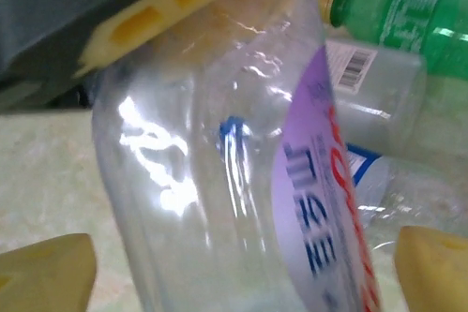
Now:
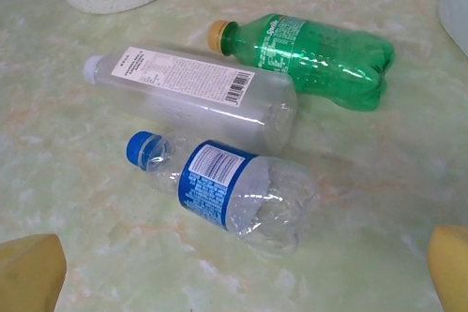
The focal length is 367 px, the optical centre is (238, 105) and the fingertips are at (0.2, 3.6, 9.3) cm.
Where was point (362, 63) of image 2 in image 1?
out of view
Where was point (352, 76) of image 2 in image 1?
out of view
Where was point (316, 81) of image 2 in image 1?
[459, 60]
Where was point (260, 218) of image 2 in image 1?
[386, 236]
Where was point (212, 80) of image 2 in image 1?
[322, 59]
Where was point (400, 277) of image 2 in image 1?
out of view
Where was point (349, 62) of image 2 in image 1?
out of view
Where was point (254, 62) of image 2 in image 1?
[374, 34]
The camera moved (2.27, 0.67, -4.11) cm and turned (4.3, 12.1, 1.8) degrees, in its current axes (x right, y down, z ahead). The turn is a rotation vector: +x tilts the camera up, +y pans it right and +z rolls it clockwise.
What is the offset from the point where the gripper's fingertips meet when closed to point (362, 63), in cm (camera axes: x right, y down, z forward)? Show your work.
Same point in image 1: out of view, so can't triangulate
Estimated depth ~ 26.7 cm
Right of the camera = (x - centre x) * depth / focal length = (362 - 238) * 26.7 / 367 = 9.0 cm
Down from the camera = (y - centre y) * depth / focal length = (63 - 105) * 26.7 / 367 = -3.1 cm
Offset = (right, down, depth) - fingertips = (9.0, -3.1, 26.7) - (0.2, 3.6, 9.3) = (8.8, -6.7, 17.4) cm
Between the fingers? no
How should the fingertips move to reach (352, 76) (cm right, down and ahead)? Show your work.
Same point in image 1: out of view, so can't triangulate
Estimated depth ~ 26.9 cm
Right of the camera = (x - centre x) * depth / focal length = (352 - 238) * 26.9 / 367 = 8.4 cm
Down from the camera = (y - centre y) * depth / focal length = (76 - 105) * 26.9 / 367 = -2.1 cm
Offset = (right, down, depth) - fingertips = (8.4, -2.1, 26.9) - (0.2, 3.6, 9.3) = (8.2, -5.7, 17.6) cm
Between the fingers? no
